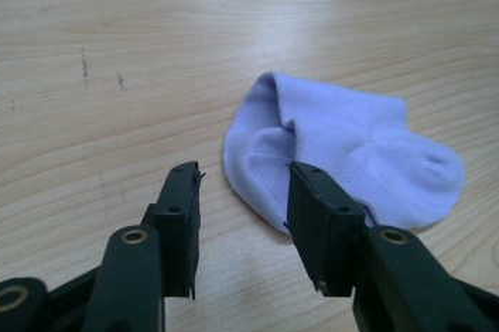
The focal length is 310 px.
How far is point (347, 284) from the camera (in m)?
0.08
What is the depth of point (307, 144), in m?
0.14
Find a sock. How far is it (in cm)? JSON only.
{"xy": [330, 126], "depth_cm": 15.1}
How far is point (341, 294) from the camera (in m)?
0.08
